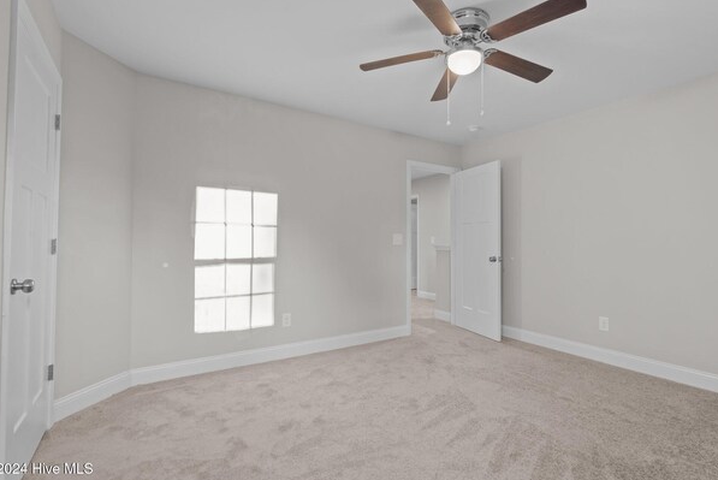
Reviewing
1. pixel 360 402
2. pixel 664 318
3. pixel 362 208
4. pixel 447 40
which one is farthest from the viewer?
pixel 362 208

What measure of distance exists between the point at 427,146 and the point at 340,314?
2.35 meters

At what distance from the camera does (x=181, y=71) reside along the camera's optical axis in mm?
2930

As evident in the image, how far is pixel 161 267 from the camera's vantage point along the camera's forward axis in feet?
10.0

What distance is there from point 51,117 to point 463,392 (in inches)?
126

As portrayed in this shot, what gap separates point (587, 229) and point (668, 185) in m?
0.74

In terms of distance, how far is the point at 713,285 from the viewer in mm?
2809

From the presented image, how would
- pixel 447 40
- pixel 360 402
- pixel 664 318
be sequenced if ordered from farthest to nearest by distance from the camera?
pixel 664 318 → pixel 360 402 → pixel 447 40

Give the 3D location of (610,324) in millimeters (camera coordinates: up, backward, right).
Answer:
(-784, -3439, 2347)

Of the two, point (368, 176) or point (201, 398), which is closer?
point (201, 398)

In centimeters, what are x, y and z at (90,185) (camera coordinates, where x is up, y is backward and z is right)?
(37, -259, -182)

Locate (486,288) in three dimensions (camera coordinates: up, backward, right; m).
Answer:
(-0.56, -4.33, 1.49)

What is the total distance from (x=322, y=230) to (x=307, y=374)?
142cm

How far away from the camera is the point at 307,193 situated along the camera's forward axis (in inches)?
148

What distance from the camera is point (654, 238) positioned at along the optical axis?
124 inches

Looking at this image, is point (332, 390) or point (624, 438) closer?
point (624, 438)

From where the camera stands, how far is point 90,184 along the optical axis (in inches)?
102

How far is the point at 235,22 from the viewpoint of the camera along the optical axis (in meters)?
2.27

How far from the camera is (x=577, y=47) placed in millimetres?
2455

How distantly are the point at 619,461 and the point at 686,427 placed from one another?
2.44 ft

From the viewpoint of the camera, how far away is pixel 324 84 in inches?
123

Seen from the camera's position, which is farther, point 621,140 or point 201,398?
point 621,140

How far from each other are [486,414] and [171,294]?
255cm
